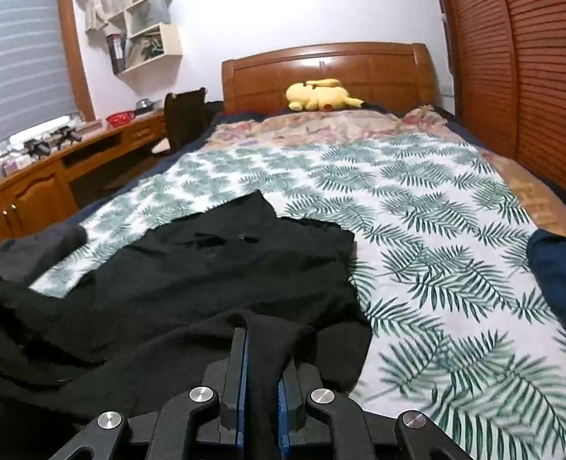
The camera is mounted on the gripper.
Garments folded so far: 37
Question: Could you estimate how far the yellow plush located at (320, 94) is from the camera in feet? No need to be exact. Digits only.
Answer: 6

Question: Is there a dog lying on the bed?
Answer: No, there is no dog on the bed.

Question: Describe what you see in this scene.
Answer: A bed with a wooden headboard is covered by a white sheet with green leaf prints, and a yellow plush rests near the headboard. A large black garment is spread over the near part of the bed, with the gripper in front of it. A wooden desk with some clutter stands on the left, and a reddish-brown slatted wooden surface is on the right.

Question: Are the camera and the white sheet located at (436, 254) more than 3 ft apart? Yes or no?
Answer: no

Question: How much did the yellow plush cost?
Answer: The photo can't show its price.

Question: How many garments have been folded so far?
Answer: 37 garments.

